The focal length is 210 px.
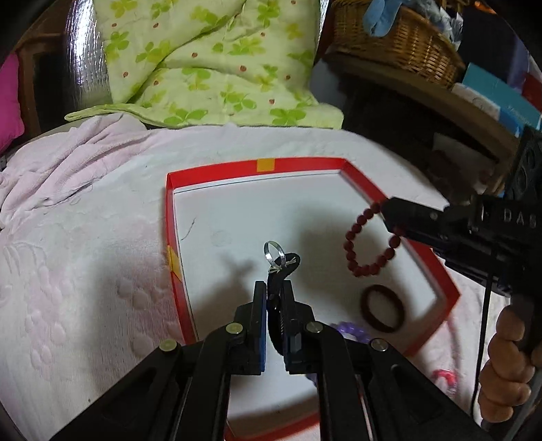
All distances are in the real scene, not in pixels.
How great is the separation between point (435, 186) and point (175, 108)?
90.4 cm

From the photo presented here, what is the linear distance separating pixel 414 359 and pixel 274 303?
0.159 meters

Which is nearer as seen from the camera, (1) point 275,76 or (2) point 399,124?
(1) point 275,76

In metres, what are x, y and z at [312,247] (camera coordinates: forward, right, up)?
(0.206, 0.041, -0.026)

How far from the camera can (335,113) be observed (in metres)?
0.548

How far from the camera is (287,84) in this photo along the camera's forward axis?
60.9 centimetres

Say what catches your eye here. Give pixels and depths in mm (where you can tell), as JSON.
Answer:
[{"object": "dark red bead bracelet", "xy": [367, 245]}, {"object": "red-rimmed tray", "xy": [256, 167], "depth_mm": 269}, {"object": "wicker basket", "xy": [394, 47]}, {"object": "green clover quilt", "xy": [207, 57], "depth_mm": 478}, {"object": "silver ring", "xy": [275, 253]}, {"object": "pale pink blanket", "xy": [79, 271]}]

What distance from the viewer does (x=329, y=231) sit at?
0.226 m

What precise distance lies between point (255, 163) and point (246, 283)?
0.159 meters

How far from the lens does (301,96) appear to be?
64.6 cm

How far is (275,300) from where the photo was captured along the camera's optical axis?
110 millimetres

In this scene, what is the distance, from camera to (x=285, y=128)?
478 mm

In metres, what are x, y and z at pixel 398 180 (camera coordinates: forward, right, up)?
(0.379, 0.267, 0.086)

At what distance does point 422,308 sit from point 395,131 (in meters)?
0.834

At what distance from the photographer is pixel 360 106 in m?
0.854

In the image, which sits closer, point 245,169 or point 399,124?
point 245,169

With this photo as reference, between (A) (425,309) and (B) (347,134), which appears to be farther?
(B) (347,134)

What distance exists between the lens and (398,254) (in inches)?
8.65
